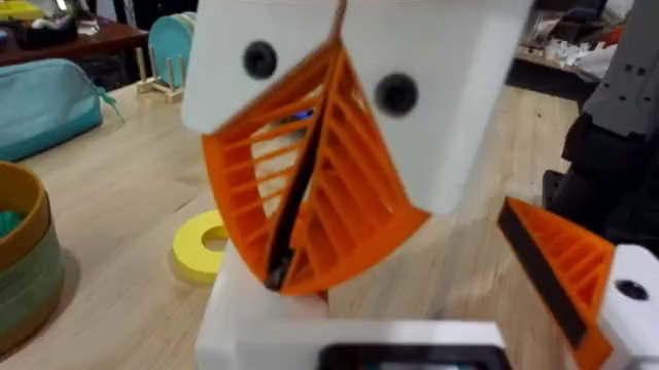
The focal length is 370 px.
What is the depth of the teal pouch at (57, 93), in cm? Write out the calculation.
Physical span ≈ 11.4 cm
Opposite edges: (57, 60), (57, 143)
Span in pixels = 143 - 60 = 83 px
Depth = focal length × physical span / span in pixels = 370 × 11.4 / 83 = 50.8 cm
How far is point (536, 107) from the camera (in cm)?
75.9
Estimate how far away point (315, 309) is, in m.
0.150
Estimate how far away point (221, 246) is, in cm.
37.9
